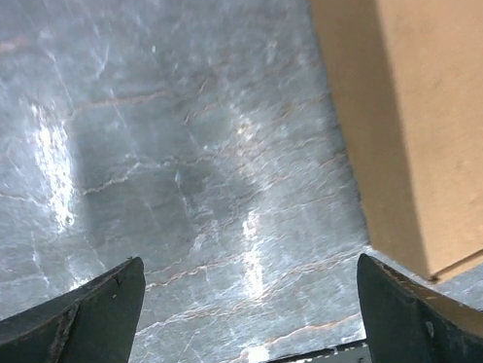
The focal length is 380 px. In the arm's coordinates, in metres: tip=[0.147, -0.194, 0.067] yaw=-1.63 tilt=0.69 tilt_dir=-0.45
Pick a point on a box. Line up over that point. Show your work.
Box: at (444, 75)
Going straight down, the gripper lands at: (217, 231)
Offset right in the image ~ 0.088 m
Offset up in the image ~ 0.074 m
Image right, in the arm's axes = (cos(yaw), sin(yaw)) = (cos(-1.63), sin(-1.63)) = (-0.059, -0.998)
Image up, in the arm's axes = (-sin(yaw), cos(yaw)) = (0.998, -0.059)
Move = offset right * image right + offset up * image up = 0.088 * (-0.059, -0.998) + 0.074 * (0.998, -0.059) = (0.069, -0.092) m
New position = tip + move = (0.147, -0.194) + (0.069, -0.092) = (0.216, -0.286) m
Distance to move = sqrt(0.069**2 + (-0.092)**2) = 0.115 m
Already lined up (within 0.02 m)? 0.115 >= 0.02, so no
